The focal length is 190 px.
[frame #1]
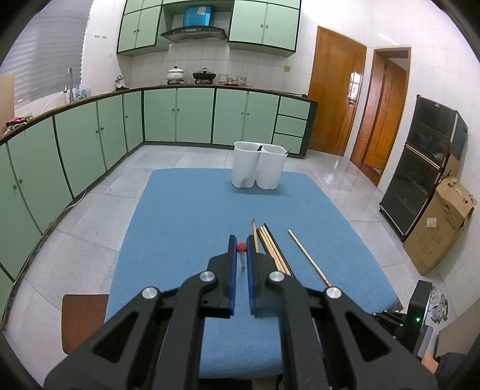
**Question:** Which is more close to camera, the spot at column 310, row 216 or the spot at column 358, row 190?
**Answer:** The spot at column 310, row 216.

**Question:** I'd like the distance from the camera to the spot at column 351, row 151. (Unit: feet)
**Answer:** About 8.6 feet.

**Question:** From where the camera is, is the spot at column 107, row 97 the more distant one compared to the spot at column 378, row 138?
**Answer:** No.

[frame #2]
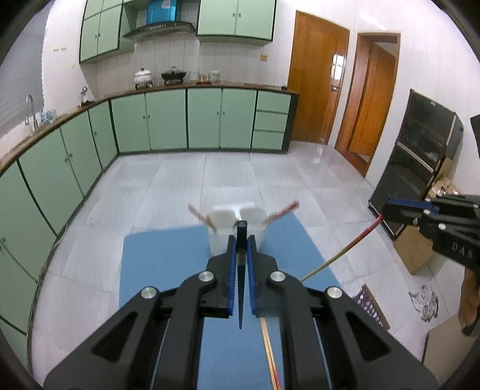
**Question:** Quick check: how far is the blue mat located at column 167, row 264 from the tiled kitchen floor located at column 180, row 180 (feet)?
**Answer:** About 4.2 feet.

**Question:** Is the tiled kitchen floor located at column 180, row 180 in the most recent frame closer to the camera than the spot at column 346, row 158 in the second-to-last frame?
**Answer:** Yes.

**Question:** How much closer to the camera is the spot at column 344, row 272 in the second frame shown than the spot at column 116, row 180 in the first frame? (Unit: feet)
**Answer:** 1.4 feet.

